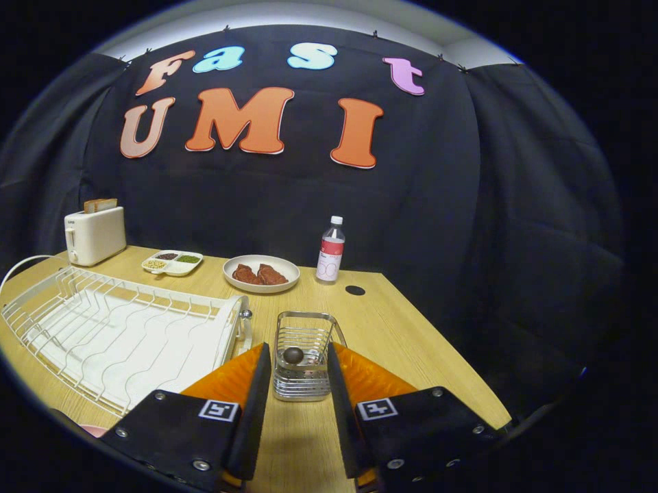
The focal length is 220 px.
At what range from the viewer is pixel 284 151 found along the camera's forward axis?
61.8 cm

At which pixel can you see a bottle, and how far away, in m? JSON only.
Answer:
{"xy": [332, 249], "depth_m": 0.550}

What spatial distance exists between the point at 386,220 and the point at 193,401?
2.428 feet

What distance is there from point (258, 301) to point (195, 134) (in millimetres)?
637

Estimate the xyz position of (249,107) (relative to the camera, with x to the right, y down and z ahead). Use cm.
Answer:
(-23.0, -51.9, 55.6)

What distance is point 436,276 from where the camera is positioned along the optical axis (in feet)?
2.688

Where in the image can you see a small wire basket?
[301,383]

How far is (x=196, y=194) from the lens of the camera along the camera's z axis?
0.609 meters

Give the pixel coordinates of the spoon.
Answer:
(293, 354)

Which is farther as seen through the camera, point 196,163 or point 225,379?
point 196,163

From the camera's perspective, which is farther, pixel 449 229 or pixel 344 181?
pixel 449 229

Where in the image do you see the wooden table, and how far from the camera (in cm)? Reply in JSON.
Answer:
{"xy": [393, 336], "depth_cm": 36.4}

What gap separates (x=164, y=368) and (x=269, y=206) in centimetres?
57.7

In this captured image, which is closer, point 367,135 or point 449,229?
point 367,135

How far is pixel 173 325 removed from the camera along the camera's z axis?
25.3 cm

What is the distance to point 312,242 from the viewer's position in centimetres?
71.4

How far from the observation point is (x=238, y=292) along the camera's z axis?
43.3 cm

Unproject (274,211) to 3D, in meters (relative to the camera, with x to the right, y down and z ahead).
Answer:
(-0.165, -0.126, 0.666)

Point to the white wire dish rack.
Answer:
[125,336]

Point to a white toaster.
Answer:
[94,235]

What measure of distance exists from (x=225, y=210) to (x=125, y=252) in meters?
0.369

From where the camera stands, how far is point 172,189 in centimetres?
58.8

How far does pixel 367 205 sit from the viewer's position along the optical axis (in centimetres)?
70.8
